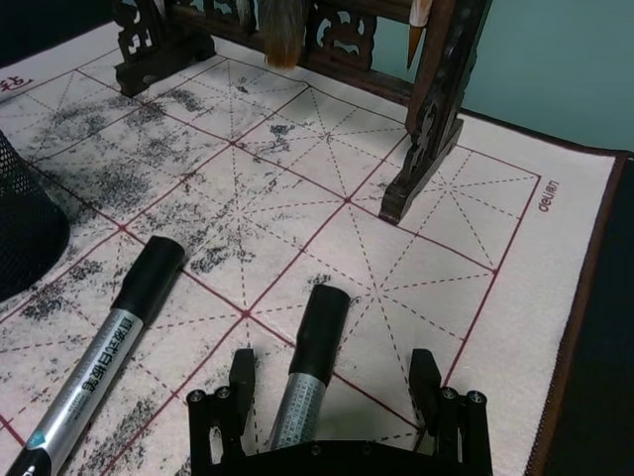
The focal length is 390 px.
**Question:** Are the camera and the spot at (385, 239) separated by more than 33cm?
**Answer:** No.

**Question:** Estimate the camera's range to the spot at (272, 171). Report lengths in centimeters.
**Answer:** 26.8cm.

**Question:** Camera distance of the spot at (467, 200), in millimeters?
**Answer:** 252mm.

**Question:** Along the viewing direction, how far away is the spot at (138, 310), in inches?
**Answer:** 7.3in.

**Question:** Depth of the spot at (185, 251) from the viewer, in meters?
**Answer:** 0.224m.

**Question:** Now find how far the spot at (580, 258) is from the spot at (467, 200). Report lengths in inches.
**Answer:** 2.8in.

